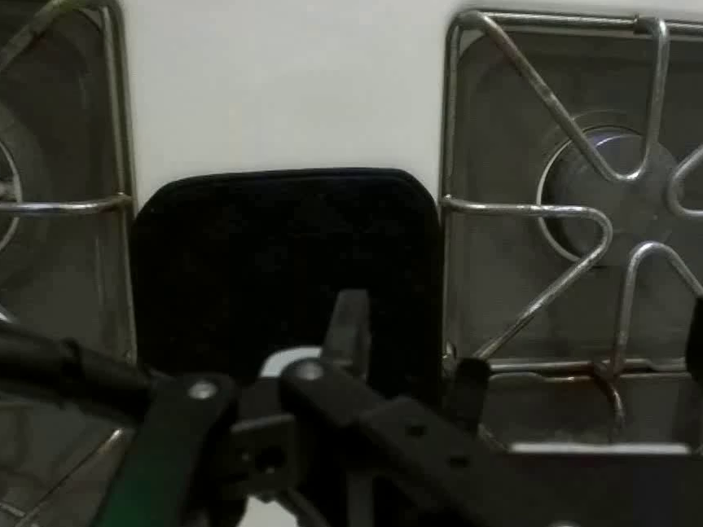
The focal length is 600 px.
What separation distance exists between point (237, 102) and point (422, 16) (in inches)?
4.35

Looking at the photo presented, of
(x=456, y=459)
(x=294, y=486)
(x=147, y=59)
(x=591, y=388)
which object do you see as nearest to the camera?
(x=456, y=459)

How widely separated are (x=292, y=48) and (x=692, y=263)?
0.923 ft

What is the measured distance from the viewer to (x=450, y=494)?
78mm

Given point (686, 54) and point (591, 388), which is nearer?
point (686, 54)

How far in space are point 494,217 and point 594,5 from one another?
13.3 cm

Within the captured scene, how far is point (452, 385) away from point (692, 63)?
244 millimetres

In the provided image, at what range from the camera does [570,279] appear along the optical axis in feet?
1.079

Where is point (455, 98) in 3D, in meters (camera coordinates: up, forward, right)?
(0.094, 0.334, 0.060)

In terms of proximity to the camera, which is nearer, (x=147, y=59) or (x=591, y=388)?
(x=147, y=59)

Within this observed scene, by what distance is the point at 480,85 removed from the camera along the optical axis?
13.28 inches

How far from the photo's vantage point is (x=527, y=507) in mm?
72

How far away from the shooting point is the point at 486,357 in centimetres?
37.8

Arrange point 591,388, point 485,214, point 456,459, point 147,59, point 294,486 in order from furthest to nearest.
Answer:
1. point 591,388
2. point 485,214
3. point 147,59
4. point 294,486
5. point 456,459

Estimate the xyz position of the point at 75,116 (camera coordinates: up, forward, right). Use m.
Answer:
(0.077, 0.330, -0.143)

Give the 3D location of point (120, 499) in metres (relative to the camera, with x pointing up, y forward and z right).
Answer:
(-0.033, 0.088, -0.032)

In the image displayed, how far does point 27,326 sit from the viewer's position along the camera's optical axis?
0.358m

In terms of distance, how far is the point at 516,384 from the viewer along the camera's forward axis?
38.4 cm

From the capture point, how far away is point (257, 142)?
33.4 centimetres

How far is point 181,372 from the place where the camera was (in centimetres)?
35.5

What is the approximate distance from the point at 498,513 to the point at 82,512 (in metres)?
0.380

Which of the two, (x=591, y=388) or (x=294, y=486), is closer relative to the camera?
(x=294, y=486)

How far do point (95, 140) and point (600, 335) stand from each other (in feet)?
1.054
